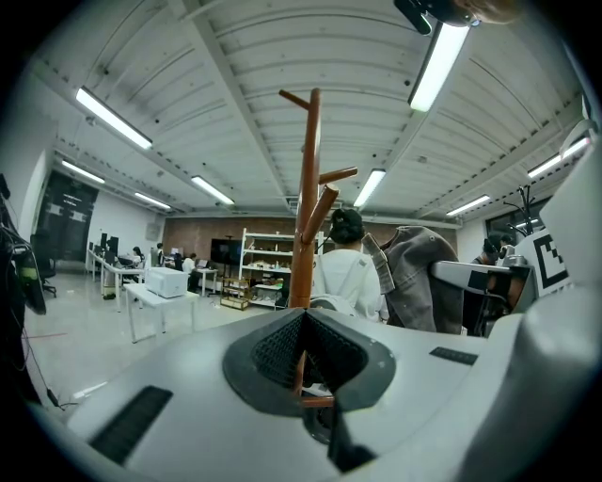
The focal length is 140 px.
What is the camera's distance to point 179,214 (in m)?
4.04

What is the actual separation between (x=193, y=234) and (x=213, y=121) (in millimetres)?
3841

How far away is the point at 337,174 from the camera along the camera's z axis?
0.23 meters

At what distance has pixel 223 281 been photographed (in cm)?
345.1

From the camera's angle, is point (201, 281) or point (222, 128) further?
point (201, 281)

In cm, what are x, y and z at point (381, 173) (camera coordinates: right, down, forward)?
(109.2, -91.4, 172.0)

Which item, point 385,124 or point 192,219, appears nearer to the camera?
point 385,124

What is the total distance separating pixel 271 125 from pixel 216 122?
71.3 centimetres

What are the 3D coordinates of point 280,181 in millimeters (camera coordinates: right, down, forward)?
(-433, -1165, 2699)

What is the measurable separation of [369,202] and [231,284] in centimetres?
413.9

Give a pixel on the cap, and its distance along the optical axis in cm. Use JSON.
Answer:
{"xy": [413, 278], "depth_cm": 14.1}

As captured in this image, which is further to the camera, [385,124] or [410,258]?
[385,124]

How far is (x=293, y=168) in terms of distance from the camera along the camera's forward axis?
2.38 m

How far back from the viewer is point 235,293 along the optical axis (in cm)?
328.0

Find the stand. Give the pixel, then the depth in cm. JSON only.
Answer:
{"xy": [307, 207], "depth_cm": 20.6}

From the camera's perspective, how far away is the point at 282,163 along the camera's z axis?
223.2cm

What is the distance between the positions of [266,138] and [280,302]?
8.942 feet

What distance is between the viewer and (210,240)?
3897 mm

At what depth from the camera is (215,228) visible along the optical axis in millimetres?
3976
